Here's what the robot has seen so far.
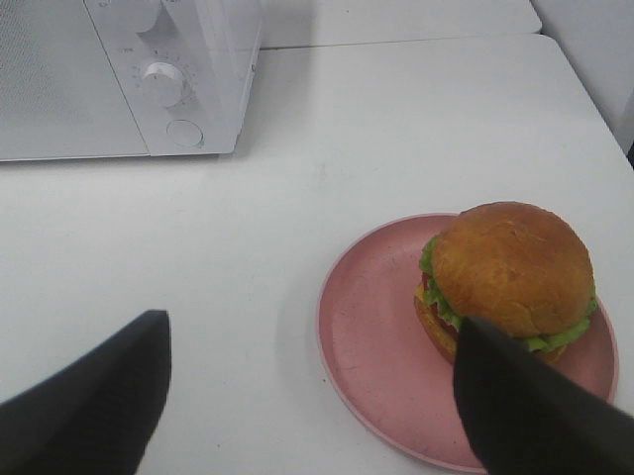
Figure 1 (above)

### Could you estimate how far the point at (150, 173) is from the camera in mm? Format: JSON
{"answer_mm": 546}

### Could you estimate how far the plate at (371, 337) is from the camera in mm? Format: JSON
{"answer_mm": 387}

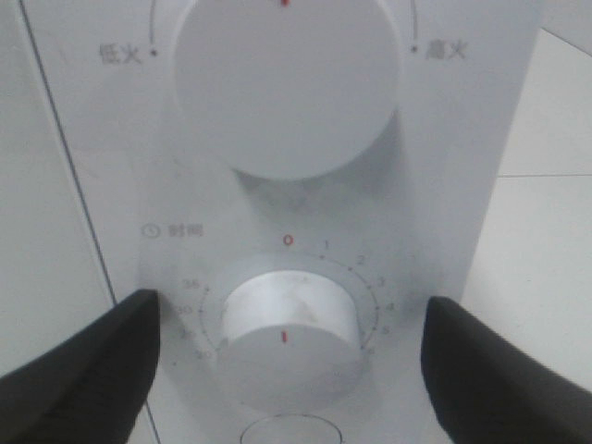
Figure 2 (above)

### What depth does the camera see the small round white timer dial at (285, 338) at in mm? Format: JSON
{"answer_mm": 107}

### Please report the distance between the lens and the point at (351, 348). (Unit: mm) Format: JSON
{"answer_mm": 111}

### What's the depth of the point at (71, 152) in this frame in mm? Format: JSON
{"answer_mm": 97}

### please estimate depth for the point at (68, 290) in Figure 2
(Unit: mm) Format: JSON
{"answer_mm": 119}

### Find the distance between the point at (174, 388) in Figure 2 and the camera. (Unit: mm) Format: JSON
{"answer_mm": 143}

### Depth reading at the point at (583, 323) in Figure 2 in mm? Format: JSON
{"answer_mm": 265}

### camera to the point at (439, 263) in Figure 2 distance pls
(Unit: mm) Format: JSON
{"answer_mm": 118}

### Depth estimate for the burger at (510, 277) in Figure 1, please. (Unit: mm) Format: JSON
{"answer_mm": 306}

